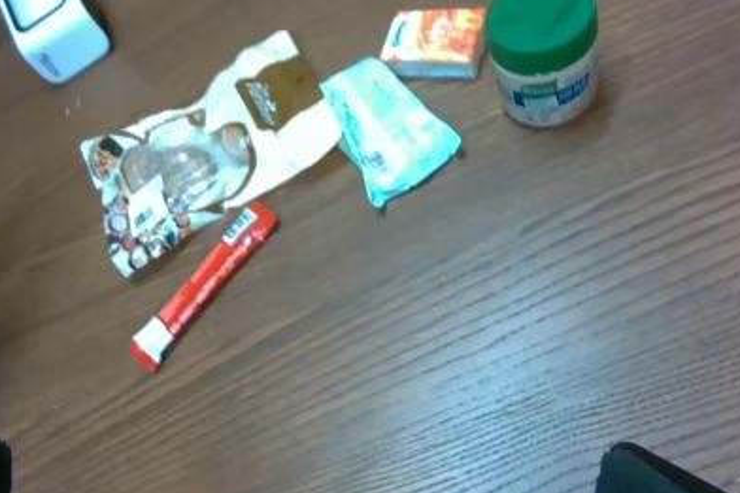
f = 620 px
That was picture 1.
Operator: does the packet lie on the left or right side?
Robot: left
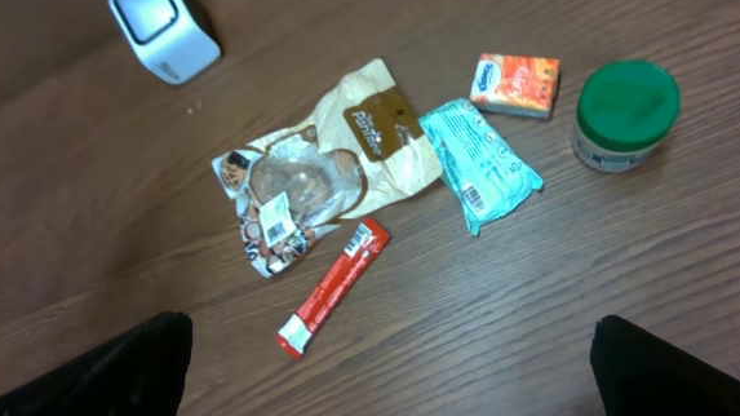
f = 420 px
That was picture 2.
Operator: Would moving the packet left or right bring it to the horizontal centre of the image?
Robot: left
